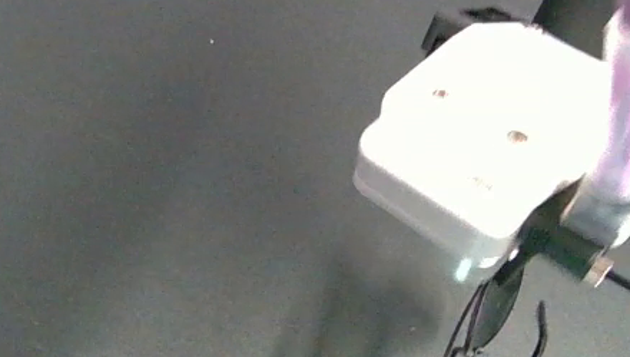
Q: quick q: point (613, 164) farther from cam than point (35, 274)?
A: no
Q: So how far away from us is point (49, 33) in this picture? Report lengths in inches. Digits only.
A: 13.2
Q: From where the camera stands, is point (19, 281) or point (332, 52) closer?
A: point (19, 281)
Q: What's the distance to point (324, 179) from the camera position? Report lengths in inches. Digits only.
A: 13.4
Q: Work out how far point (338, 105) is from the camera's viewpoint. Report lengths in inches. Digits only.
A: 14.5
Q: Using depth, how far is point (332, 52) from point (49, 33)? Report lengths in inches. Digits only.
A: 6.7
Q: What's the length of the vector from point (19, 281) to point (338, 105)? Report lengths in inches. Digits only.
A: 7.8
